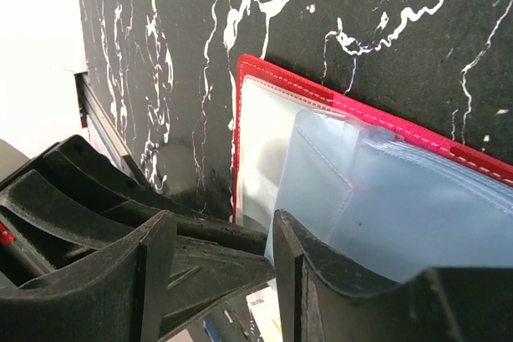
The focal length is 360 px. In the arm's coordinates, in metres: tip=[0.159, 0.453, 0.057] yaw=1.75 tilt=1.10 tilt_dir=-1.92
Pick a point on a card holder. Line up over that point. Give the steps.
Card holder: pixel (371, 189)
Where the gripper would land: (275, 202)
Error right in the picture ≈ 0.047 m
Error up in the picture ≈ 0.025 m
Picture right, in the arm's axes = (cos(yaw), sin(yaw)) = (cos(1.75), sin(1.75)) = (-0.178, 0.984)
Picture up, in the arm's axes = (-sin(yaw), cos(yaw)) = (-0.984, -0.178)
Move = error right · picture right + error up · picture up = 0.047 · (-0.178, 0.984) + 0.025 · (-0.984, -0.178) = (-0.033, 0.042) m
Goal = tip + move = (0.159, 0.453) + (-0.033, 0.042) = (0.126, 0.495) m
Distance to move = √((-0.033)² + 0.042²) = 0.053 m
Already lined up (within 0.02 m)? 0.053 ≥ 0.02, so no
